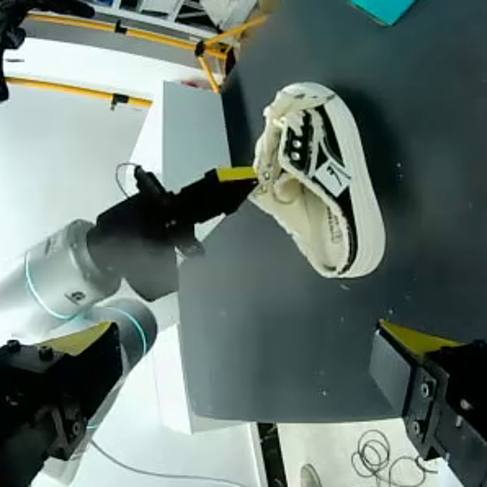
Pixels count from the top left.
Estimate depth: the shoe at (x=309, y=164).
~33.8 cm
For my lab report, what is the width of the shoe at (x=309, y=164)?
~12.8 cm
